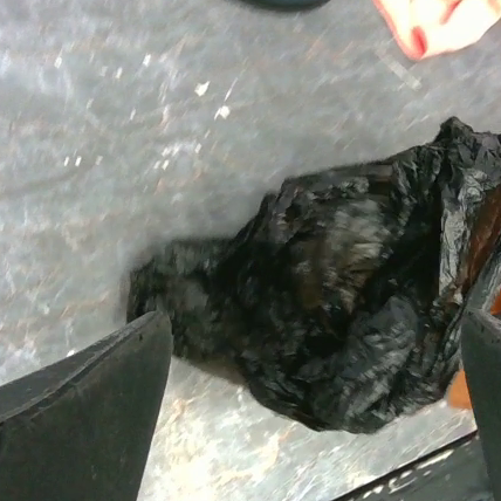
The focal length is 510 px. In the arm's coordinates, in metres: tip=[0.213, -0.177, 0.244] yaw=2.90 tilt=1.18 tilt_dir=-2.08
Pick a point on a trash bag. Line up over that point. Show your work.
Trash bag: pixel (321, 299)
Going straight down, the gripper lands at: (131, 353)
Offset right in the picture ~ 0.083 m
Offset up in the picture ~ 0.029 m
Picture right, in the arm's axes = (cos(yaw), sin(yaw)) = (cos(2.90), sin(2.90)) = (-0.971, 0.239)
Picture up, in the arm's axes = (-sin(yaw), cos(yaw)) = (-0.239, -0.971)
Move = offset right * picture right + offset up * picture up = 0.083 * (-0.971, 0.239) + 0.029 * (-0.239, -0.971) = (-0.088, -0.008) m
Goal = tip + move = (0.213, -0.177) + (-0.088, -0.008) = (0.125, -0.185) m
Distance to move = sqrt((-0.088)**2 + (-0.008)**2) = 0.088 m
Lined up to begin with (within 0.02 m)? 0.088 >= 0.02, so no
